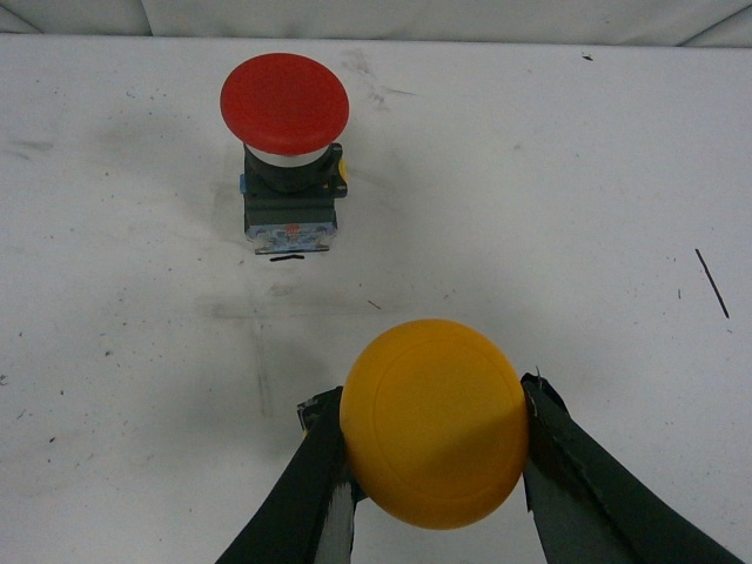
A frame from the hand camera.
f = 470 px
(1) I'm about to grab the red button at column 283, row 102. How wide is it? Give it in millimetres. A rough figure will do.
Solution: 38
(2) How wide must the gripper open to fit around the round cap at column 435, row 411? Give it in millimetres. A rough figure will do.
Solution: 34
(3) I'd like to know the distance between the red button at column 283, row 102 and the round cap at column 435, row 411. Give it in millimetres. A rough figure will do.
Solution: 106
